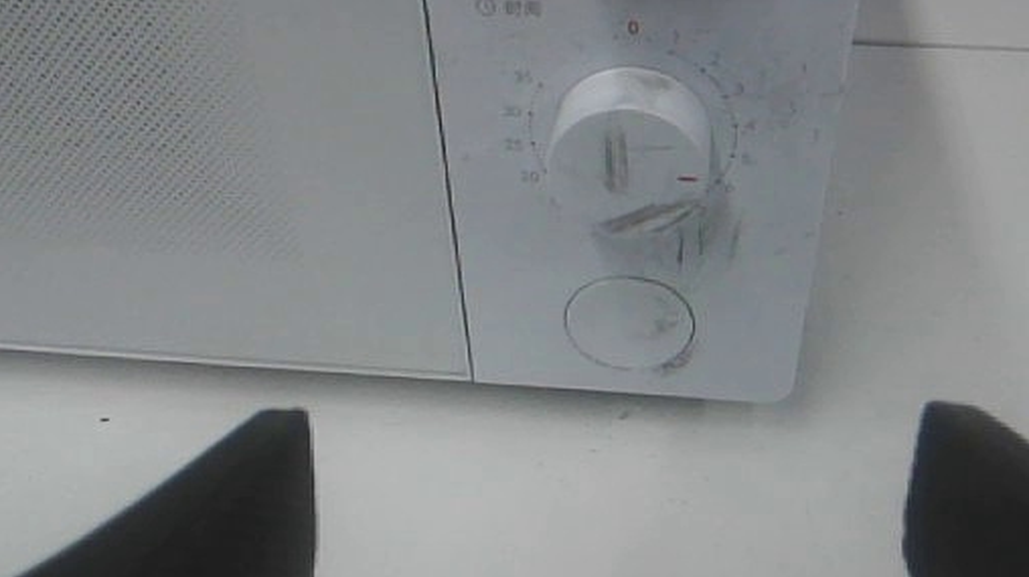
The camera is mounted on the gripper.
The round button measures 4 cm across.
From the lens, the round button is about 28 cm away.
